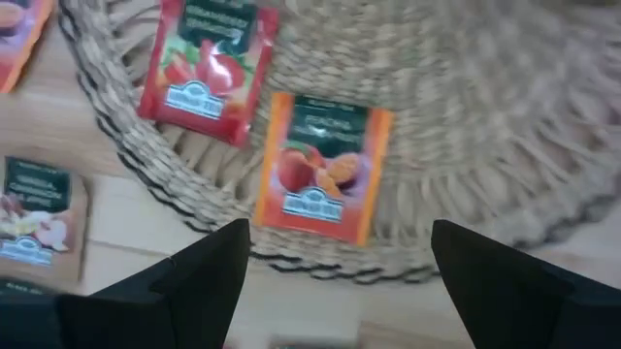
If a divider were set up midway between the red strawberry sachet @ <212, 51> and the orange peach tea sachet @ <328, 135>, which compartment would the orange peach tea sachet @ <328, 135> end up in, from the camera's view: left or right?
Right
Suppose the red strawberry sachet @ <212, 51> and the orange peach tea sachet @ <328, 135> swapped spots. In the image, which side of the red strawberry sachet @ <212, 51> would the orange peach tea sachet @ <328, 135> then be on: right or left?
Left
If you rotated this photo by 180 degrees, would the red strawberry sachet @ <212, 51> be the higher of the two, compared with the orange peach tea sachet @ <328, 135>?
No
